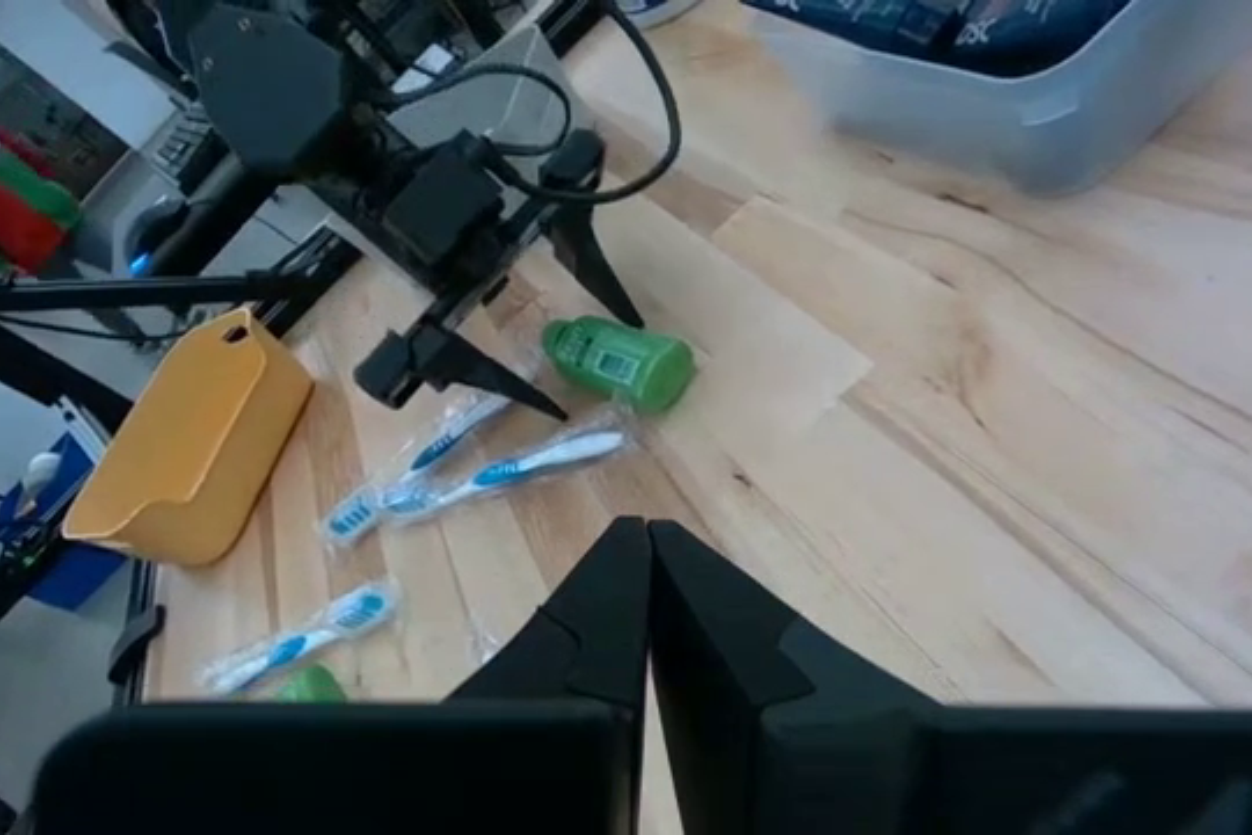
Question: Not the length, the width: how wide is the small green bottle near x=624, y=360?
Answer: ~3.6 cm

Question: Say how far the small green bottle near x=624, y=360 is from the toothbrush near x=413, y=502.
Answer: ~15.8 cm

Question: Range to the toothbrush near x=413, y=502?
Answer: ~43.9 cm

